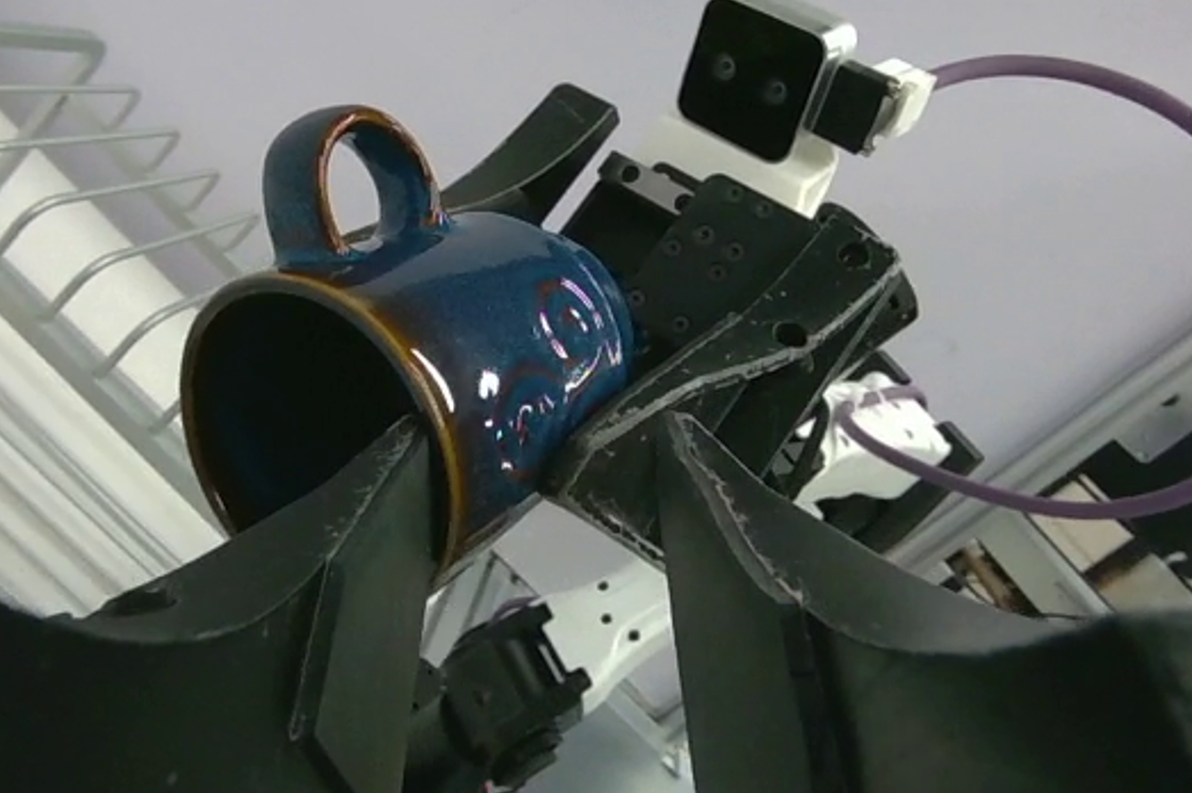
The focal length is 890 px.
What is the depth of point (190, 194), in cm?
84.8
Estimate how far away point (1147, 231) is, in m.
0.74
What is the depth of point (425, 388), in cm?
13.7
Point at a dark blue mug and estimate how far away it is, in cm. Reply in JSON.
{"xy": [475, 322], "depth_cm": 15.1}
